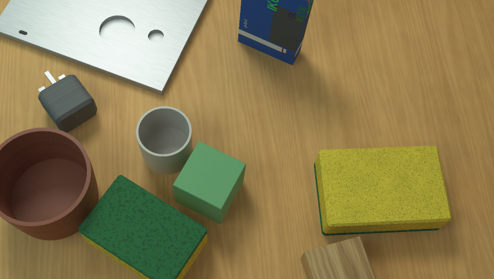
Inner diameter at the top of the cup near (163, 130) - 0.04 metres
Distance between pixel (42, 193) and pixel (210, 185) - 0.16 metres
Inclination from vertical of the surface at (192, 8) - 90 deg
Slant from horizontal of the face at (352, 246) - 0 deg
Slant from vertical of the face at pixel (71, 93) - 90 deg
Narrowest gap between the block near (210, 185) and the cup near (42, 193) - 0.07 metres
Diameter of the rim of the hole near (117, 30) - 0.04 metres
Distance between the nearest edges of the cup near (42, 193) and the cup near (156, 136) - 0.04 metres
